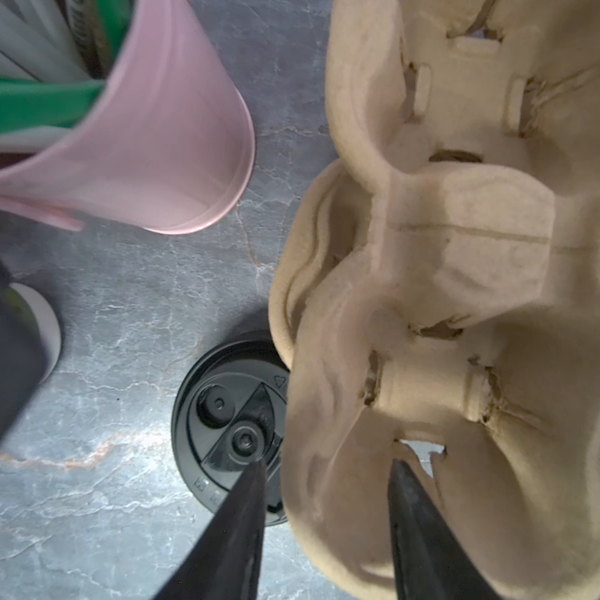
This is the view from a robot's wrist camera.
Question: To slide the pink cup located at (162, 156) away from the centre of the photo, which side of it should you push on, right or left?
Answer: right

Question: If the pink cup located at (162, 156) is going to bump into the brown pulp cup carrier located at (464, 248) by moving sideways, it has to move which way in the picture, right or left?
Answer: right

Question: For a grab at the centre of this view, which way would the grab be too far relative to the brown pulp cup carrier located at (464, 248), left or right?
Answer: left

